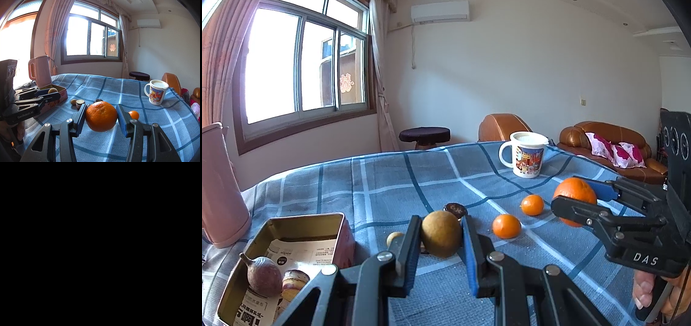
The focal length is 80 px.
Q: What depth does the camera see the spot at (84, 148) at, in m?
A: 0.125 m
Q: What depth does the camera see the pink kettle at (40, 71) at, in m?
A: 0.419 m
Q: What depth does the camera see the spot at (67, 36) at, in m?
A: 1.115 m
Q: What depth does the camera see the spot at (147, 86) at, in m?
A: 0.346 m
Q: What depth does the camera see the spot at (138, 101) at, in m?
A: 0.318 m
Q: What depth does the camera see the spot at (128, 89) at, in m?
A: 0.395 m
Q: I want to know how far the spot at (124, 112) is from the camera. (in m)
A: 0.093 m
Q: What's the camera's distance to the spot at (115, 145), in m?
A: 0.134 m
